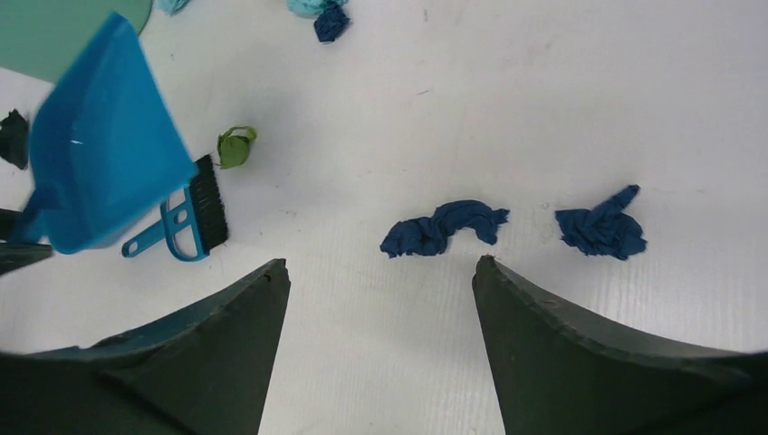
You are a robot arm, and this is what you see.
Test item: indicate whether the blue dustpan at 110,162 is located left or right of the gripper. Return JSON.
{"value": "left"}

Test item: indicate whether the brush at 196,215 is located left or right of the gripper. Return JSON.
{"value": "left"}

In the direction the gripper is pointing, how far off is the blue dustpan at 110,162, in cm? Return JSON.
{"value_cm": 10.2}

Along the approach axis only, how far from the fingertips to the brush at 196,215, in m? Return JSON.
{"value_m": 0.177}

